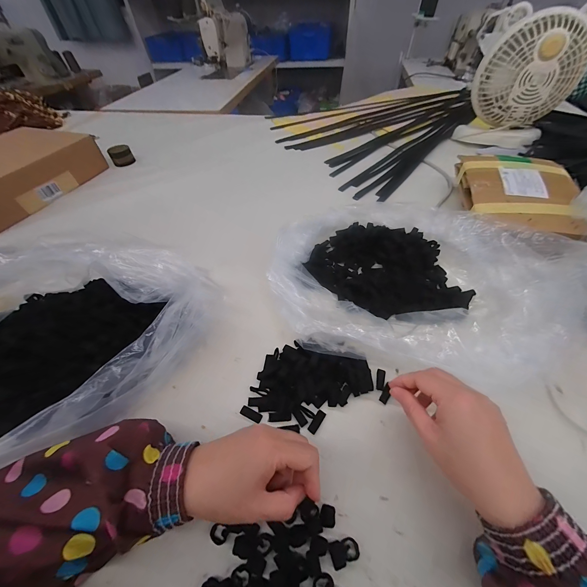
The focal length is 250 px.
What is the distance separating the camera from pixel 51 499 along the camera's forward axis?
190 mm

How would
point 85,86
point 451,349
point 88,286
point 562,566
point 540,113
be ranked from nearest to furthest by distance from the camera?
point 562,566, point 451,349, point 88,286, point 540,113, point 85,86

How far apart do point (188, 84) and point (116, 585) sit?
6.305 ft

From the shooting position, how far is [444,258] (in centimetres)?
44.0

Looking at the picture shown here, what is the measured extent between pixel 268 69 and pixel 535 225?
1.748 m

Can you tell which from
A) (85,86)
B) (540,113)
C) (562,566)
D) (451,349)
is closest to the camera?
(562,566)

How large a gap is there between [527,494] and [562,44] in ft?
2.861

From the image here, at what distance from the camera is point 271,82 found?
1.651m

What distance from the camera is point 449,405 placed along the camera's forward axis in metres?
0.212

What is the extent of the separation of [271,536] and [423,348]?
9.35 inches

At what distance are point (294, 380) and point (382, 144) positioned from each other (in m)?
0.765

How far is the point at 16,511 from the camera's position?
0.184 metres

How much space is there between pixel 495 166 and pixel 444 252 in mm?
243

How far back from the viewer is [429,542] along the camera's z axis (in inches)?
8.81

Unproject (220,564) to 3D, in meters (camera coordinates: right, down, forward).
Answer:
(-0.063, 0.233, 0.218)

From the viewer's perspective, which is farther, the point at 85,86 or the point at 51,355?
the point at 85,86

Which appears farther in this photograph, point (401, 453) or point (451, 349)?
point (451, 349)

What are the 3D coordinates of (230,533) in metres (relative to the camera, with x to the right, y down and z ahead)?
(-0.057, 0.217, 0.229)

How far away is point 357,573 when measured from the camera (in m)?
0.214

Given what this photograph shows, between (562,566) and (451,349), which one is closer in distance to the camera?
(562,566)

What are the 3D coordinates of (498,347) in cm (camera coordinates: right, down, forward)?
(24.4, 6.4, 30.1)

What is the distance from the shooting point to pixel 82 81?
1774 mm

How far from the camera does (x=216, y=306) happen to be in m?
0.350
